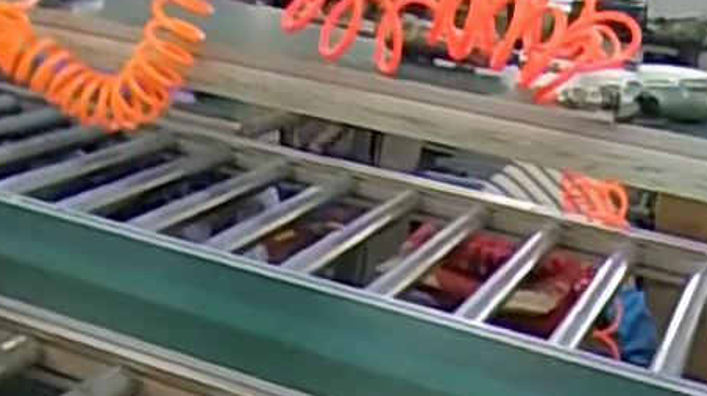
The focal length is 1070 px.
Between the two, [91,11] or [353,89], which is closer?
[353,89]

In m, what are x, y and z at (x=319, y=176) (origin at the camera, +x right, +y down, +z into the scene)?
(-0.066, -0.040, 2.065)

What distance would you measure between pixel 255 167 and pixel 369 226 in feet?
0.925

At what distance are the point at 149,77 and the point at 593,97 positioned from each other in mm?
469

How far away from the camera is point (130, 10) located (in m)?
1.447

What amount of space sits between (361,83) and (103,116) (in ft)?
0.911

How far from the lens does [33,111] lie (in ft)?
7.532

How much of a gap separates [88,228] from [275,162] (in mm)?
529

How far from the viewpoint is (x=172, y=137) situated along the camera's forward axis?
2336 mm

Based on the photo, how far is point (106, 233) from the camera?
5.590ft

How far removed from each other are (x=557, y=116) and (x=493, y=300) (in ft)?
3.919

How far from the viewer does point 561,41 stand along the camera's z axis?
111.8 cm

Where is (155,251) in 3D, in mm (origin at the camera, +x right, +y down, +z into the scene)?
(-307, 83, 1661)

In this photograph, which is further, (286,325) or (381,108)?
(286,325)

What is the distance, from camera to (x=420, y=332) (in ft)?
4.794

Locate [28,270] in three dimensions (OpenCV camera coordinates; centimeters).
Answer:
(-49.4, 11.1, 163.4)

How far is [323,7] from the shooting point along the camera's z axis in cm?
106.9

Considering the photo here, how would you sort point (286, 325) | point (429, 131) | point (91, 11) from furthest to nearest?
point (286, 325) → point (91, 11) → point (429, 131)

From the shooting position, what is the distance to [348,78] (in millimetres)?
1136

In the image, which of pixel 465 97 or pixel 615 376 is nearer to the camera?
pixel 465 97

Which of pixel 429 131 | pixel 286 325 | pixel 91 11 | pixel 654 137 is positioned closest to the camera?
pixel 654 137

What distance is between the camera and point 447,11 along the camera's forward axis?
107.0cm

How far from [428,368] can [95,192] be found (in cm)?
128.2
